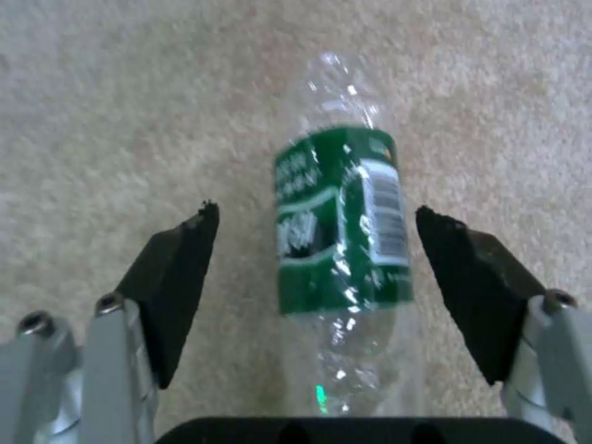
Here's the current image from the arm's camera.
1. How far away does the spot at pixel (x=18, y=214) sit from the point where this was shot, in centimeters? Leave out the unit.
13.8
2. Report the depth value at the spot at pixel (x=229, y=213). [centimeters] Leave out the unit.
15.5
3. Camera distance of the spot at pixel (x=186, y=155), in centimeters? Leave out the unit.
16.0
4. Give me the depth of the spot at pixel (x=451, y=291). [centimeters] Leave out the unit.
10.8
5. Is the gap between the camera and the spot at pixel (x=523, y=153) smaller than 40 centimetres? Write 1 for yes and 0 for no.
1
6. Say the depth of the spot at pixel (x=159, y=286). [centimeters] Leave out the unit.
8.3
